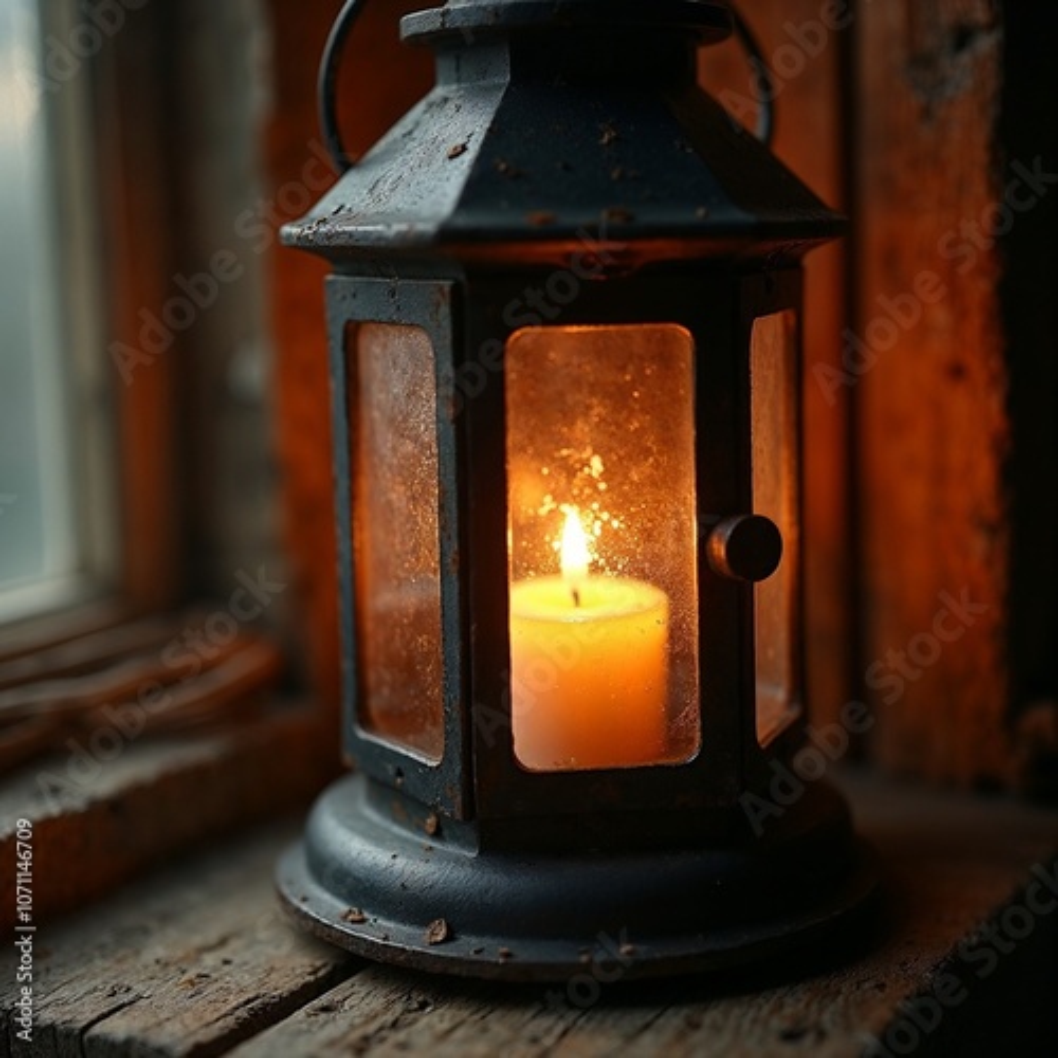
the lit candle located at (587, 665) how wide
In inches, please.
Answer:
1.9 inches
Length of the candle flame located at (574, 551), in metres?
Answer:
0.027 metres
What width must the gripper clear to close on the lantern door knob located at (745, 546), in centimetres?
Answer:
2.2 centimetres
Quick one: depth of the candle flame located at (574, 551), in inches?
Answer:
31.8 inches
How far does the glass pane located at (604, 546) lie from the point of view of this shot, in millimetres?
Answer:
812 millimetres
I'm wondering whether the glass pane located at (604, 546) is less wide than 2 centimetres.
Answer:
no
